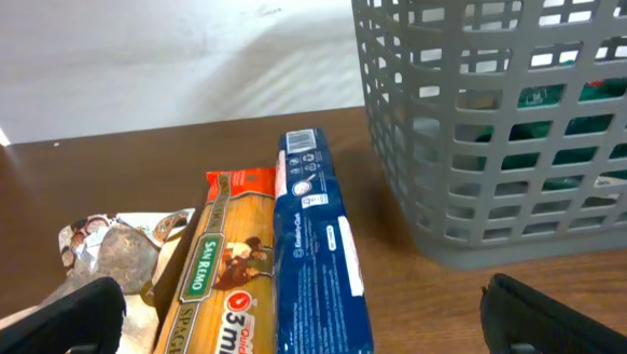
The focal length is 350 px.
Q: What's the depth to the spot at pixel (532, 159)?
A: 22.6 centimetres, roughly.
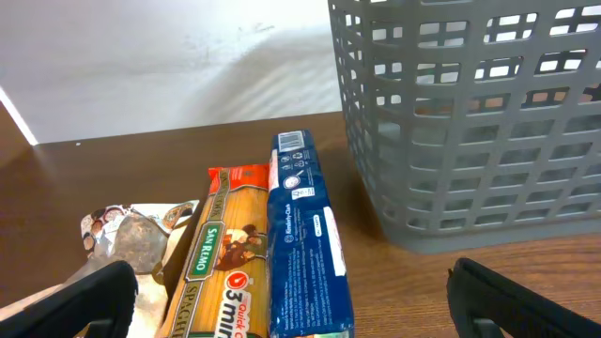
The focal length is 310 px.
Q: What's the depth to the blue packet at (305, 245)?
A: 23.2 centimetres, roughly.
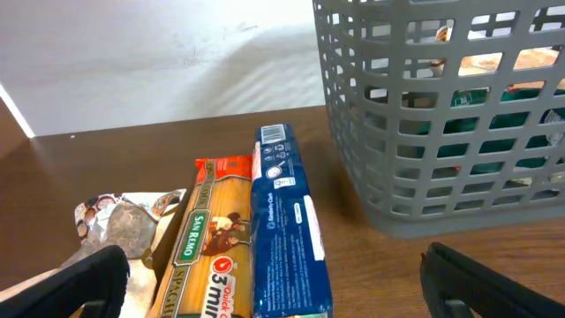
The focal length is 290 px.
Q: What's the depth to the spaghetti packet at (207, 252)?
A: 28.0 centimetres, roughly.
